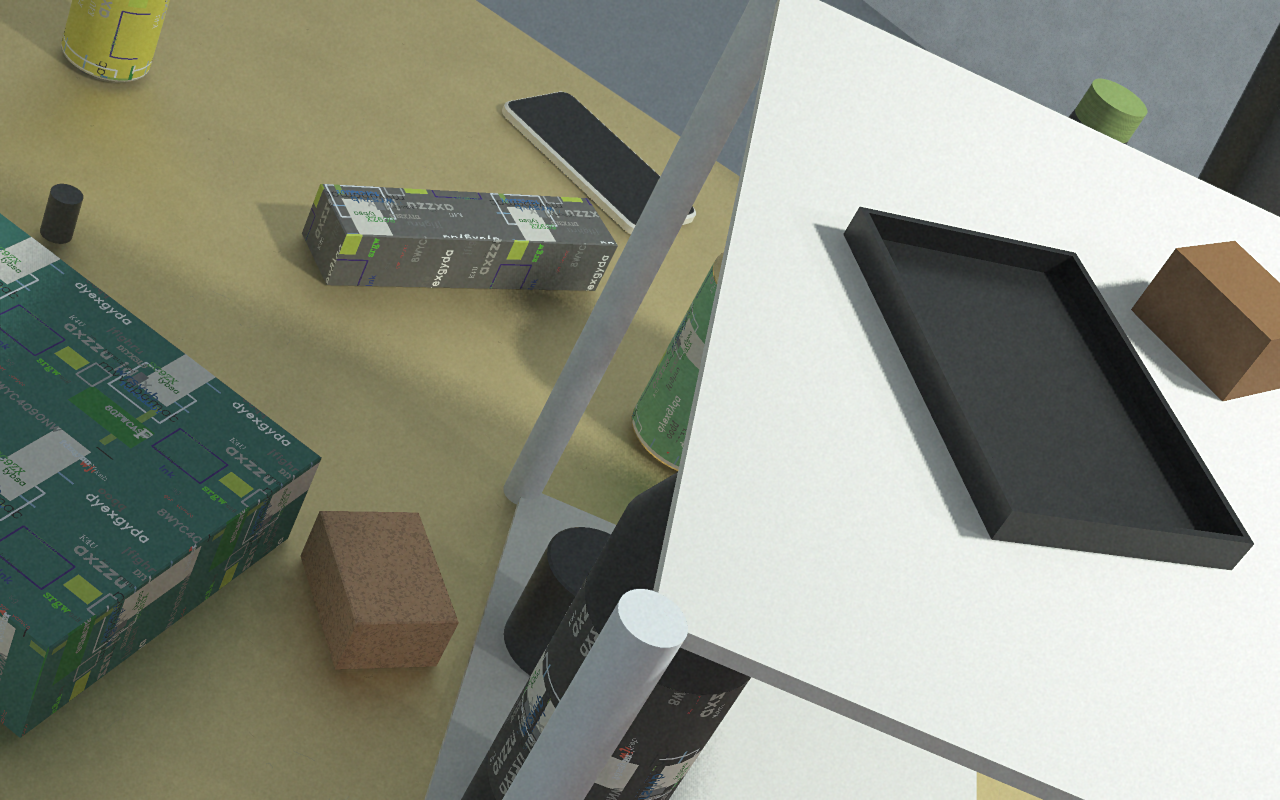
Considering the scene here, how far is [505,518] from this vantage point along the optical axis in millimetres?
987

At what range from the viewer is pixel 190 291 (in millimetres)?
1019

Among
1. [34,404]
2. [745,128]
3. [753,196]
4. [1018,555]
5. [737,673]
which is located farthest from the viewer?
[745,128]

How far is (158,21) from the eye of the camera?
3.662ft

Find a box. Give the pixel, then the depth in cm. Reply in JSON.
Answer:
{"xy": [456, 239], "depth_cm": 108.8}

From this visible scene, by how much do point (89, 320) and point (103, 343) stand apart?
0.016 m

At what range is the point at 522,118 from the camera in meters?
1.276

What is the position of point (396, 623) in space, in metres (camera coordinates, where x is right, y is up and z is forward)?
(-0.110, -0.101, 0.855)

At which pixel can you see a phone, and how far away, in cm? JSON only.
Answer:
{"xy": [587, 154], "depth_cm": 127.5}

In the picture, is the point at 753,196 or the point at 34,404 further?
the point at 34,404

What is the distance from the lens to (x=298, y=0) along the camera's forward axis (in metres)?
1.288

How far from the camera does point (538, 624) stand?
2.907 ft

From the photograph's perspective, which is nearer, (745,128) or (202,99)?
(202,99)

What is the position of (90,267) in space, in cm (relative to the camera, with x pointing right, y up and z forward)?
(-29.1, 7.0, 100.1)

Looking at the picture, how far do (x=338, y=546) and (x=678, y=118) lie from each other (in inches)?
100.07

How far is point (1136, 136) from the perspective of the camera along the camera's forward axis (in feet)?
12.404

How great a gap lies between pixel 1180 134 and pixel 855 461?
3347 mm

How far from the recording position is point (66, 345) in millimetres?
865

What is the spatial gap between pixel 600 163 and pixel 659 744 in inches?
24.14
